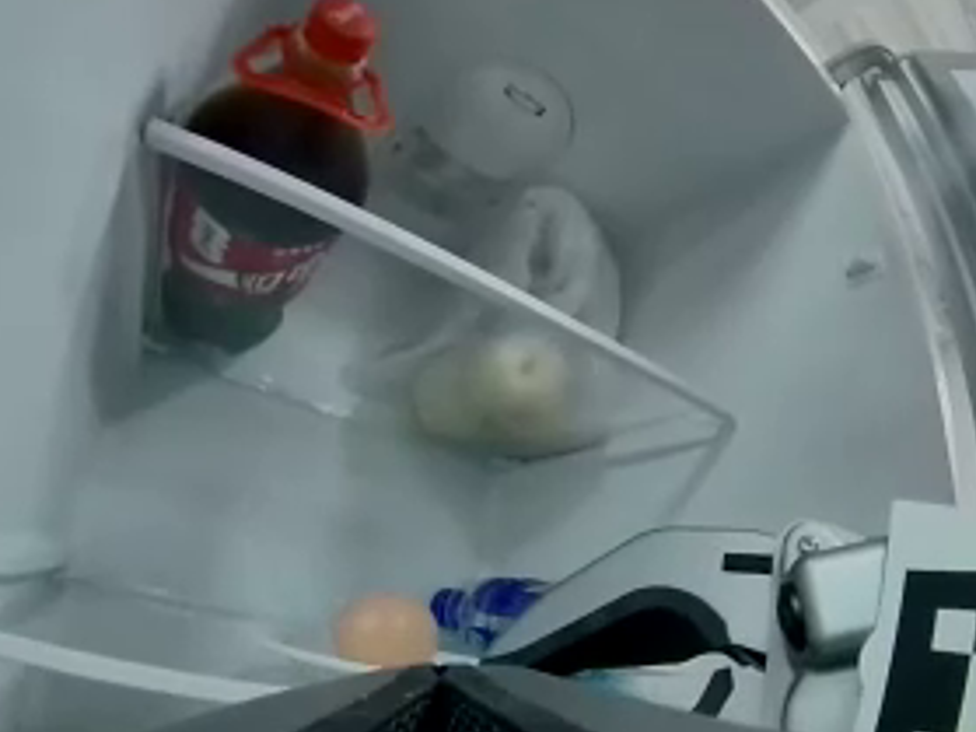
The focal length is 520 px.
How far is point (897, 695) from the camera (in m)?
0.08
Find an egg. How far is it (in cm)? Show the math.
Location: (383, 635)
Edge pixels: (337, 630), (432, 630)
Span in the image = 432 - 337 = 95 px
Real span ~ 4.5 cm
Depth = focal length * real span / span in the image = 520 * 4.5 / 95 = 24.6 cm
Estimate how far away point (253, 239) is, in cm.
25.8
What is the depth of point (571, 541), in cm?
46.0
